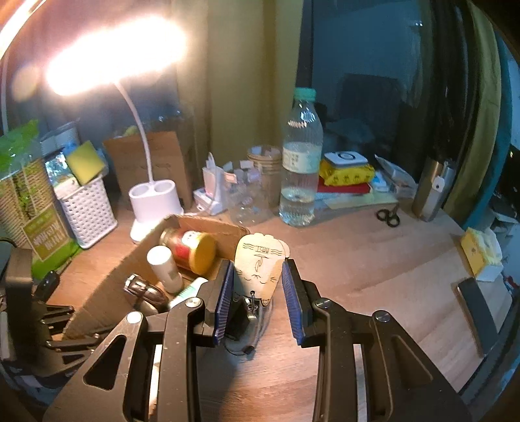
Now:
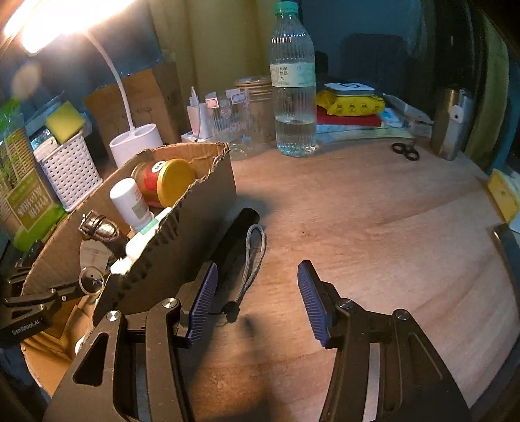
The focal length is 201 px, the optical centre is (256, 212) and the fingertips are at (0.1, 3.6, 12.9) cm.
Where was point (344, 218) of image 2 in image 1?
[330, 285]
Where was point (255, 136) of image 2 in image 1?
[262, 203]
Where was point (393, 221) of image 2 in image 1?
[368, 287]
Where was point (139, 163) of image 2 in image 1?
[167, 228]
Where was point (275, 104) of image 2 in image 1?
[282, 180]
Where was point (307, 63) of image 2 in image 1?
[316, 149]
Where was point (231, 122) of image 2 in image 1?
[245, 196]
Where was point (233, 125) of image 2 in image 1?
[246, 199]
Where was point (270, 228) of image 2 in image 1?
[275, 292]
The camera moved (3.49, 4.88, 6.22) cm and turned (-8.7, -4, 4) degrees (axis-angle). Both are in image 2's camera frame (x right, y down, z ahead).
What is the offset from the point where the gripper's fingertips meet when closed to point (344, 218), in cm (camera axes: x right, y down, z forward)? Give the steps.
In image 1: (330, 285)
Lens distortion: too large to triangulate
Depth: about 19.7 cm
Right of the camera: about 9.2 cm
Down from the camera: about 0.7 cm
From the fingertips = (right, down, depth) - fingertips = (9.2, 0.7, 19.7) - (0.1, 3.6, 12.9) = (9.1, -2.9, 6.8) cm
Between the fingers? no
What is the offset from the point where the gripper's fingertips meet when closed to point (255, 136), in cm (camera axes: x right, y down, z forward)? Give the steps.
In image 1: (262, 203)
Lens distortion: too large to triangulate
Depth: about 29.2 cm
Right of the camera: about -0.2 cm
Down from the camera: about -11.7 cm
From the fingertips = (right, down, depth) - fingertips = (-0.2, -11.7, 29.2) - (0.1, 3.6, 12.9) = (-0.3, -15.3, 16.3) cm
Between the fingers? no
